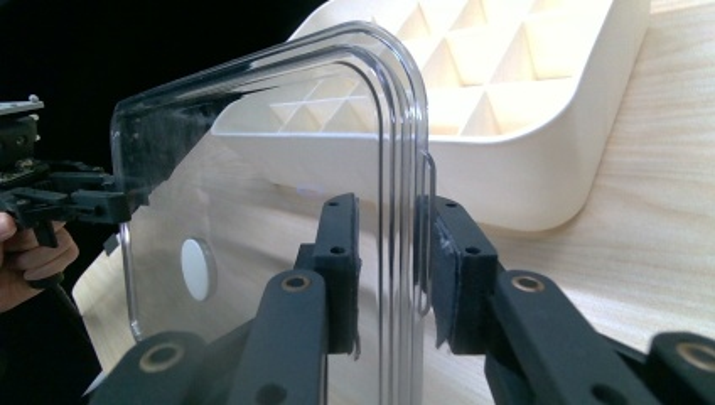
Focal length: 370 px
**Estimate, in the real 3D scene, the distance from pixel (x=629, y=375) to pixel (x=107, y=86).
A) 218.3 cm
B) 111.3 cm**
B

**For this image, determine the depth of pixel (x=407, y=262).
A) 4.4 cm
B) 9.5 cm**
B

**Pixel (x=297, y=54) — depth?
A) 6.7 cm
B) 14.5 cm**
B

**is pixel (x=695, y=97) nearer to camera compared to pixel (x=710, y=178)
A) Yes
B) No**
B

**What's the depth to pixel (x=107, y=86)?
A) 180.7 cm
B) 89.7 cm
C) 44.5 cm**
B

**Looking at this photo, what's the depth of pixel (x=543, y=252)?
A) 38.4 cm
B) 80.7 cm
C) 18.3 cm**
C

